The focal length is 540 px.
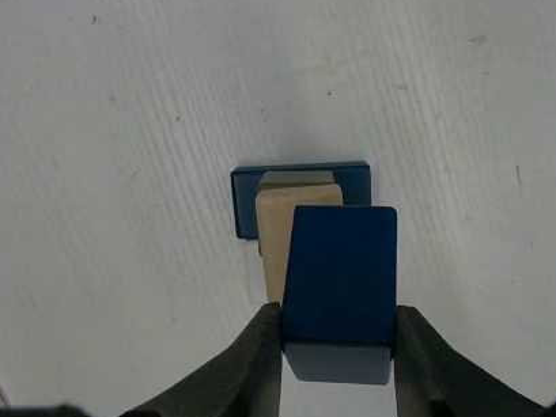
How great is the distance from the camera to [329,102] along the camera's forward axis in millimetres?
231

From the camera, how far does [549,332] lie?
24.6cm

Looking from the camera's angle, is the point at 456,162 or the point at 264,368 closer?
the point at 264,368

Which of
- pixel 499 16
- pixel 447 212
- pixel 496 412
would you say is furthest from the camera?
pixel 447 212

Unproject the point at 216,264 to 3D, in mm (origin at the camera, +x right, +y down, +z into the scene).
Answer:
(-28, 26, 251)

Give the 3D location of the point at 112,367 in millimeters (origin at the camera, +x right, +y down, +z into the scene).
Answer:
(-80, 78, 268)

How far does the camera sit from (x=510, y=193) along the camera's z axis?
0.764 feet

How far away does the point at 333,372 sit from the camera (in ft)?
0.48

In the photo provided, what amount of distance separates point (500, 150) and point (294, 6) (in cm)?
10.8

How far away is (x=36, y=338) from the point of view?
0.875 ft

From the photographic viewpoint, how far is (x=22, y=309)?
0.26 meters

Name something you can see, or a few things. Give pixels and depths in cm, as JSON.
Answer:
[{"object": "dark blue wedge-shaped block", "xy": [339, 275], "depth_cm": 13.8}, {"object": "tan block", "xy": [275, 226], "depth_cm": 19.4}]

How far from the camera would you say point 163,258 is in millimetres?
253

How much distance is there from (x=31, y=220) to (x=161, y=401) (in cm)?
19.6

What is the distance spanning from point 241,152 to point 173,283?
6.9cm

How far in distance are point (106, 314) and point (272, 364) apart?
0.539ft

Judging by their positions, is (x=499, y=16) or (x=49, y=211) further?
(x=49, y=211)

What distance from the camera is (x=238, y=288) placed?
253 millimetres
